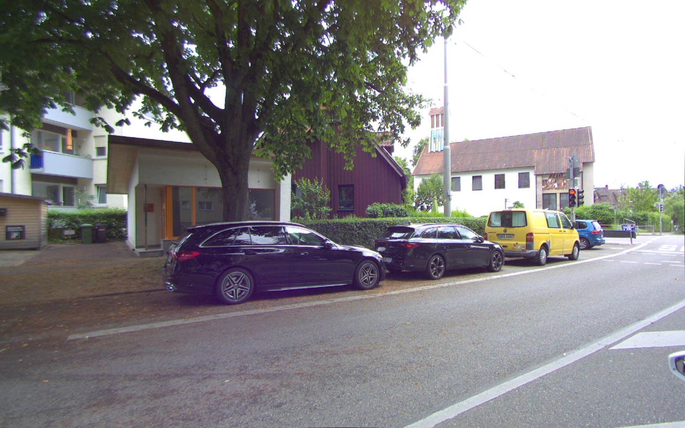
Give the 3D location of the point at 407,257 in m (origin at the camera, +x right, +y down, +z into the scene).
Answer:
(1.58, 1.00, 8.93)

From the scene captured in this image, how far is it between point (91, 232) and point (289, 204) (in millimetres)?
10319

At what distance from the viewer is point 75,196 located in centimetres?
2106

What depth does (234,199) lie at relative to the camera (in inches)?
358

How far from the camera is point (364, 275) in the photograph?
7779 mm

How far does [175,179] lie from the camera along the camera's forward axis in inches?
516

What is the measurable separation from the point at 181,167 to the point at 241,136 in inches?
212

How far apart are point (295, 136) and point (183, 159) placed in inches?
206

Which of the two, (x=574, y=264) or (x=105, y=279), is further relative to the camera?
(x=574, y=264)

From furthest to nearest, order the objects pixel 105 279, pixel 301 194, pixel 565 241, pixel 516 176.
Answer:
pixel 516 176, pixel 301 194, pixel 565 241, pixel 105 279

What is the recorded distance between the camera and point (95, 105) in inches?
266

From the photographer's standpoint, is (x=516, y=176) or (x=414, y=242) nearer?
(x=414, y=242)

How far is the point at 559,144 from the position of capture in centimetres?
5065

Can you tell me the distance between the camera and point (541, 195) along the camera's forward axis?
48.9 meters

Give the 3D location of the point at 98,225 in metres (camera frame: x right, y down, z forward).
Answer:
(-12.17, 0.41, 17.32)

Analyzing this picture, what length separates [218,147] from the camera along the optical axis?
9.08 m

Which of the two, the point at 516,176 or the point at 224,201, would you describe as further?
the point at 516,176

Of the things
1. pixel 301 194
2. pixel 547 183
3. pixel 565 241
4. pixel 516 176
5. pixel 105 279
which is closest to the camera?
pixel 105 279

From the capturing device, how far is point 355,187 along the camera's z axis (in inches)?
766

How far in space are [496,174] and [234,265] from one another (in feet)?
214

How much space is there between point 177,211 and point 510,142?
51975 millimetres

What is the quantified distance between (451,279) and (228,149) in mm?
6467

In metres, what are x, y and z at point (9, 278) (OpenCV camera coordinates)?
(-7.58, 1.35, 7.94)
